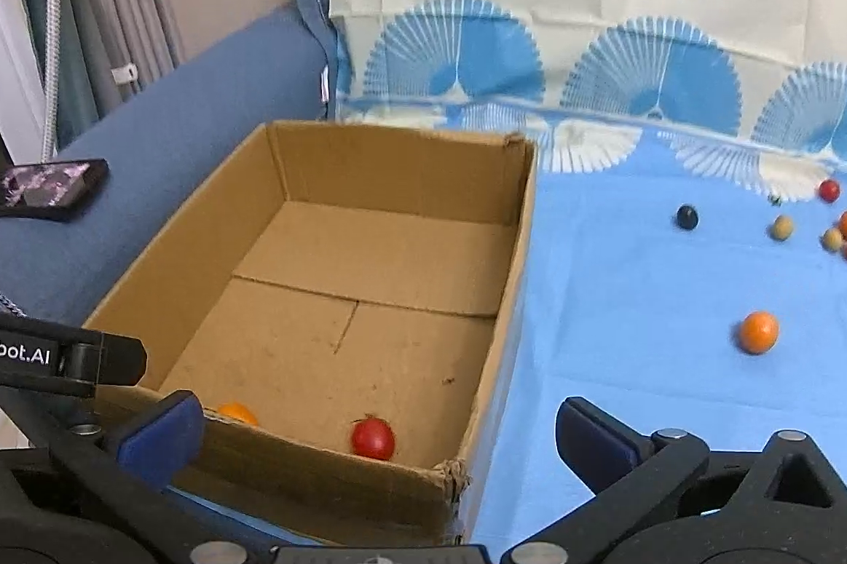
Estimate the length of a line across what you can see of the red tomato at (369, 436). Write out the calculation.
True size: about 3.1 cm
Edges: (350, 433), (395, 442)
Size in the image = sqrt((395 - 350)^2 + (442 - 433)^2) = 46 px
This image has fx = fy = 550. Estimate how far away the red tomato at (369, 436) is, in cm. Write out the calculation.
Depth = focal length * true size / size in the image = 550 * 3.1 / 46 = 37.1 cm
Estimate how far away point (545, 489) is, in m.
0.360
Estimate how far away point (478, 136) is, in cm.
49.7
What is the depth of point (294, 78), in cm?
71.2
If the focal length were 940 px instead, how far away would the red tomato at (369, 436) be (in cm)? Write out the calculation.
Depth = focal length * true size / size in the image = 940 * 3.1 / 46 = 63.3 cm
